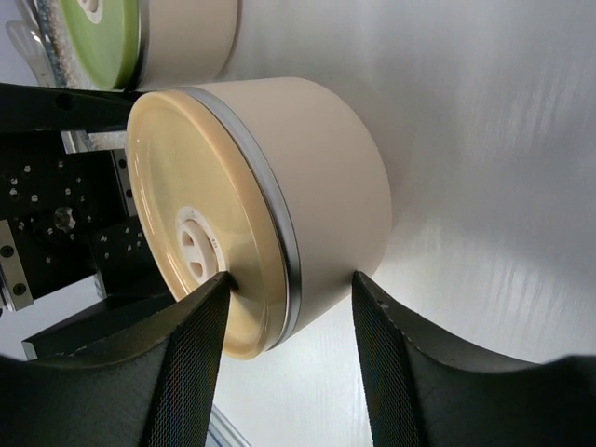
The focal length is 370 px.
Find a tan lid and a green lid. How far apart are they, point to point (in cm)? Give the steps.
Tan lid: pixel (201, 207), depth ≈ 13.8 cm
Green lid: pixel (102, 32), depth ≈ 20.7 cm
Difference across the image ≈ 12.9 cm
Depth difference = 20.7 − 13.8 = 6.9 cm
Straight-line distance = √(difference across the image² + depth difference²) = √(12.9² + 6.9²) = 14.6 cm
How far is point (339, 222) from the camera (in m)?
0.130
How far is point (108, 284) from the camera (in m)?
0.222
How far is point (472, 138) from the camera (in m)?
0.144
